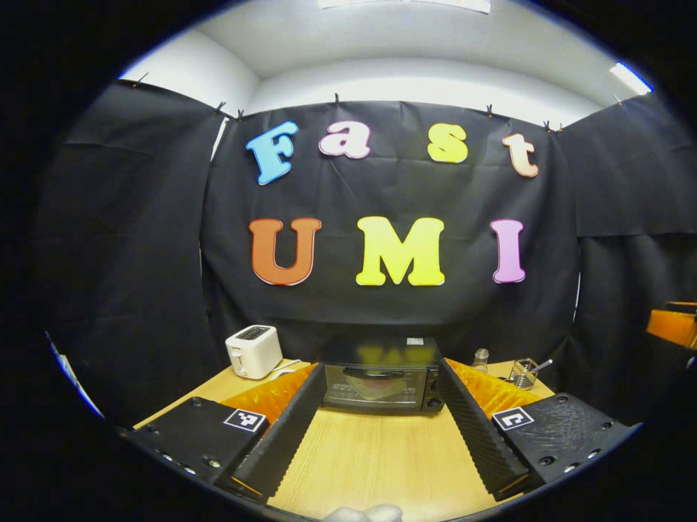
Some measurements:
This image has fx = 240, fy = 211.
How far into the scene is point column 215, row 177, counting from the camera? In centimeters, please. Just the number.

87.0

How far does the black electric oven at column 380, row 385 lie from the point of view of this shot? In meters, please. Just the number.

0.468

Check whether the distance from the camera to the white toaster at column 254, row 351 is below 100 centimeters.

Yes.

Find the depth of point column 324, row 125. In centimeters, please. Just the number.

89.3

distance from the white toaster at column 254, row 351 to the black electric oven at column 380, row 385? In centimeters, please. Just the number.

40.0

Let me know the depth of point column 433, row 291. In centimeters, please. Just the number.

80.5

